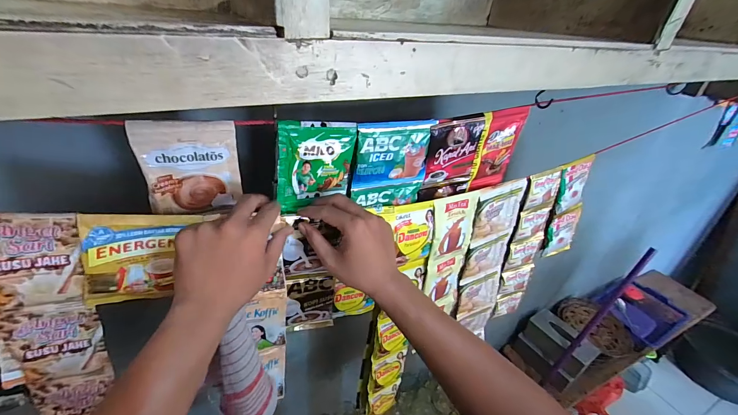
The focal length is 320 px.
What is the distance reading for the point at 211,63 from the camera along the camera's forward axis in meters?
0.175

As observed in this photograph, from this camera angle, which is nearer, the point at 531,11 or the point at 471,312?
the point at 531,11

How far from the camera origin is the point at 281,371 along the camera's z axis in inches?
18.65

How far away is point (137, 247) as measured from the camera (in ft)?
1.103

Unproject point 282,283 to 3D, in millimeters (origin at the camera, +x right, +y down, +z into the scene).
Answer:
(-110, 97, 406)

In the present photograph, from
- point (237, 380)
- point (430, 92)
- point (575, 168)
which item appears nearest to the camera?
point (430, 92)

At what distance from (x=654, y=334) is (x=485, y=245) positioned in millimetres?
1222

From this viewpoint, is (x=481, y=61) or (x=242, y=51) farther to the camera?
(x=481, y=61)

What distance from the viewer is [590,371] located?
1.232 metres

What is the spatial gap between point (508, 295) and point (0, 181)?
0.898 m

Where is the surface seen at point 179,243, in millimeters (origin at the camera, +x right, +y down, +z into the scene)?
(-174, 33, 293)

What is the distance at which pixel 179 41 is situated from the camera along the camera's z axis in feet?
0.539

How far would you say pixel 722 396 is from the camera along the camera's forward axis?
1667 millimetres

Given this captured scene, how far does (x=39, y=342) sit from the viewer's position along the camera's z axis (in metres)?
0.336

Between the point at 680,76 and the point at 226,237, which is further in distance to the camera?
the point at 680,76

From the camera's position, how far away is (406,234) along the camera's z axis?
0.498 meters

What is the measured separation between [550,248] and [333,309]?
0.513 meters

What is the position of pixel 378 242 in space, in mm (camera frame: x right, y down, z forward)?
(11, 41, 372)

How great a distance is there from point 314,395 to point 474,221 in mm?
747

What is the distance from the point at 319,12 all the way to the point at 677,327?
69.89 inches

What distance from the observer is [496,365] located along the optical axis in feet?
1.113

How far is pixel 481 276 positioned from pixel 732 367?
1933mm

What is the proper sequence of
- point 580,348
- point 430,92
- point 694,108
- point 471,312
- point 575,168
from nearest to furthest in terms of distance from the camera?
point 430,92
point 575,168
point 471,312
point 694,108
point 580,348
